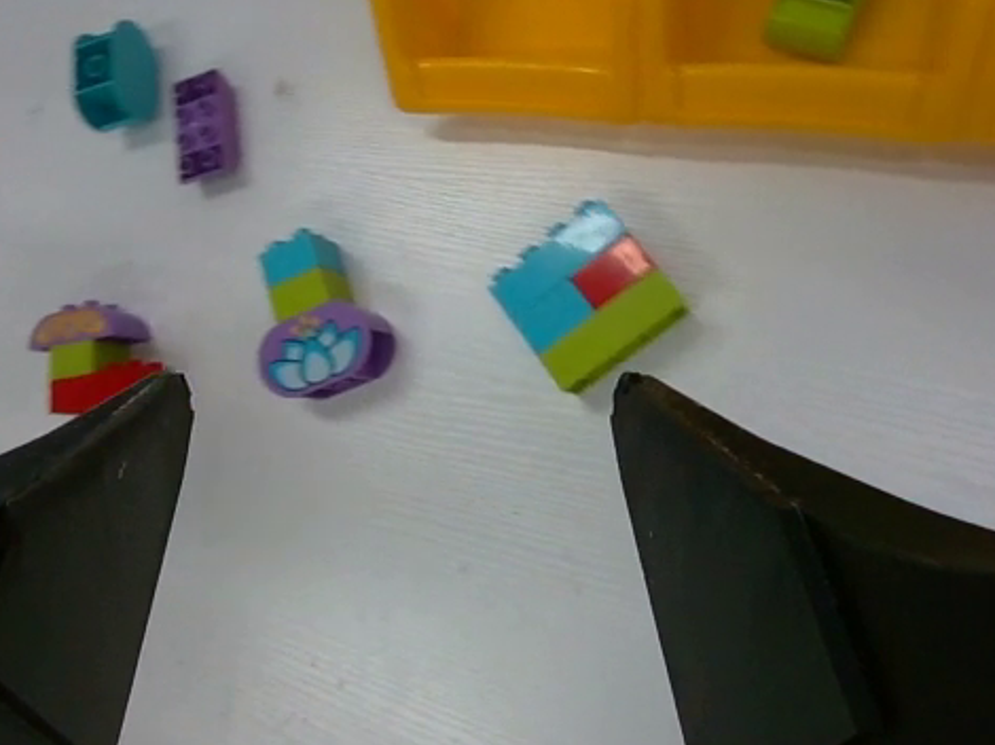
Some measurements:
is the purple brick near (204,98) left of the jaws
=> Yes.
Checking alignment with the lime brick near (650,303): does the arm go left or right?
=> Right.
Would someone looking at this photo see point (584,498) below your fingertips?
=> Yes.
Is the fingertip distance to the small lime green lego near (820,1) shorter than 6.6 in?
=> No.
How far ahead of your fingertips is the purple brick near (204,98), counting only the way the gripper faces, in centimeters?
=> 30.1 cm.
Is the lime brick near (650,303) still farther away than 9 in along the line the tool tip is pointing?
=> No.
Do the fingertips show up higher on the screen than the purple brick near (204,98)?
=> No.
